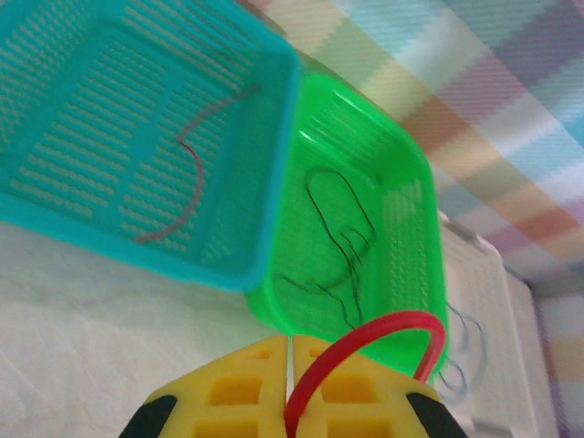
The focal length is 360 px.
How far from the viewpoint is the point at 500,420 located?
1.672 ft

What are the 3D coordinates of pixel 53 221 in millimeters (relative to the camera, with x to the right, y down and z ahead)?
(-152, 1, 231)

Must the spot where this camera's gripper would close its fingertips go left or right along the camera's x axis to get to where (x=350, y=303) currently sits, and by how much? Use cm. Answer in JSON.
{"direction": "right", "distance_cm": 8.6}

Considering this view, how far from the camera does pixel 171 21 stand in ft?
1.463

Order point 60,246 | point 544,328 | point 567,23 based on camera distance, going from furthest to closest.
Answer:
point 544,328
point 567,23
point 60,246

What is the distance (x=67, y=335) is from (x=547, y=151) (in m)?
0.688

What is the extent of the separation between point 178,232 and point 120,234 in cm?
5.8

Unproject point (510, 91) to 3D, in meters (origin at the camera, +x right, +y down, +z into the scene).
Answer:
(0.316, -0.182, 0.500)

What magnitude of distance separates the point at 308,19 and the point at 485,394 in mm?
605

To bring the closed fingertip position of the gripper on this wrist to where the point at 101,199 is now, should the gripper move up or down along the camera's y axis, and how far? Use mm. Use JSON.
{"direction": "up", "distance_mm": 56}

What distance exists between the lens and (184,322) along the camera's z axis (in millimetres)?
357

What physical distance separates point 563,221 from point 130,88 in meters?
0.778

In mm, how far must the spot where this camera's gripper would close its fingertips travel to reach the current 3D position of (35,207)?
215

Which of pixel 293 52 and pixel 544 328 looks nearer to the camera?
pixel 293 52

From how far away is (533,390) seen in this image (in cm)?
66.6

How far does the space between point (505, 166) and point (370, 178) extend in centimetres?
22.9

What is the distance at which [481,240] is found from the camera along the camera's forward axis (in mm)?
604

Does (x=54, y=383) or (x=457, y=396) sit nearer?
(x=54, y=383)

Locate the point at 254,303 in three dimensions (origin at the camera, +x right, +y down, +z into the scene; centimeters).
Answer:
(-3.5, 8.9, 38.2)

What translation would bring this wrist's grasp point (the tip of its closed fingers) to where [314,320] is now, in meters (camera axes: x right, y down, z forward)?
(0.033, 0.088, 0.347)

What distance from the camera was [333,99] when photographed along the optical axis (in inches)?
20.40

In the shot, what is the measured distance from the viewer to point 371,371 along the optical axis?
7.1 cm

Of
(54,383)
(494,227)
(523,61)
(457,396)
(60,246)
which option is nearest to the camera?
(54,383)

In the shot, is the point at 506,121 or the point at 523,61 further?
the point at 506,121

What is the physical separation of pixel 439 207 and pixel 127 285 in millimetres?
601

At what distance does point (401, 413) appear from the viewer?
57mm

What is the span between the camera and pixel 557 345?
79.0 cm
